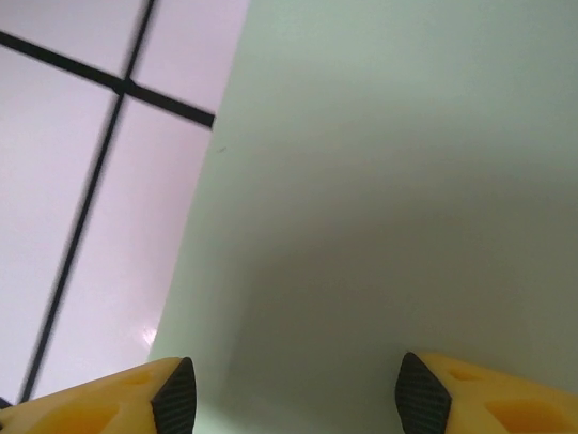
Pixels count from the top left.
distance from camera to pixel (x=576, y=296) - 84 mm
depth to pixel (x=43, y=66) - 116 mm
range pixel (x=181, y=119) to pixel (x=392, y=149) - 52 mm
